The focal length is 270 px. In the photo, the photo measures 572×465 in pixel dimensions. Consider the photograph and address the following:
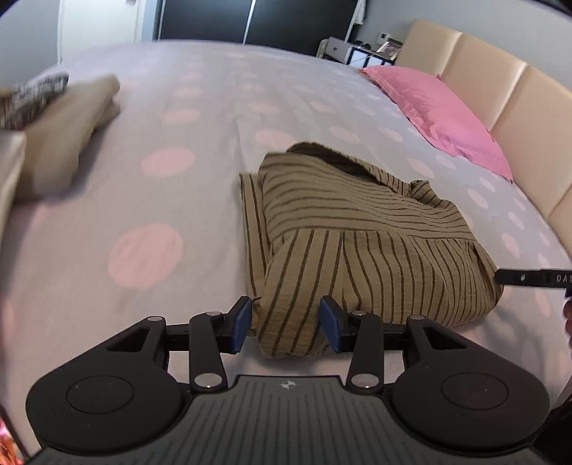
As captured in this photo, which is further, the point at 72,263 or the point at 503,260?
the point at 503,260

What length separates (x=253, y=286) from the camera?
0.211m

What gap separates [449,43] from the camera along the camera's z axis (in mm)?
962

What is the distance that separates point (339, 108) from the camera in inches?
25.63

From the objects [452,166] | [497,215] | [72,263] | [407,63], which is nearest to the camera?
[72,263]

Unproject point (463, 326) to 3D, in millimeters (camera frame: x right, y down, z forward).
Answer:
(213, 107, 259)

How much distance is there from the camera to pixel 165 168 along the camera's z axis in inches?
12.04

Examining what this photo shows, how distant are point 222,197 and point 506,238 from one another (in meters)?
0.588

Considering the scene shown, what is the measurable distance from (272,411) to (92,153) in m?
0.401

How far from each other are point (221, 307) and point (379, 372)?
17.0 cm

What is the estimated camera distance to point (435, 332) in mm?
80

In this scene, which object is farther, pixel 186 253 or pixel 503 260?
pixel 503 260

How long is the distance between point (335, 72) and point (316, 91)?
0.475 m

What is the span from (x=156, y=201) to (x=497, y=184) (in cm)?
96.0

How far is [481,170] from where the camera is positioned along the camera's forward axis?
0.718 meters

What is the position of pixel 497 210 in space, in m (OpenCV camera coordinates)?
(0.547, -0.073, 0.534)

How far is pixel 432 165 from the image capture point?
563 mm

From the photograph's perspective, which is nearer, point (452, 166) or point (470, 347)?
point (470, 347)

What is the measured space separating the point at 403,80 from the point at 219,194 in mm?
1077

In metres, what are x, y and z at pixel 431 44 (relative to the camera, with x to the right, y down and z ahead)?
(0.840, -1.140, 1.082)

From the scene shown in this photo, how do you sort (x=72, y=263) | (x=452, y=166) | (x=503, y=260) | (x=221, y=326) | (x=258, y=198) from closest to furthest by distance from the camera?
(x=221, y=326), (x=72, y=263), (x=258, y=198), (x=503, y=260), (x=452, y=166)

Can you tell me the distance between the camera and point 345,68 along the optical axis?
122.4 centimetres

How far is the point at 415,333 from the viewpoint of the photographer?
0.079 metres
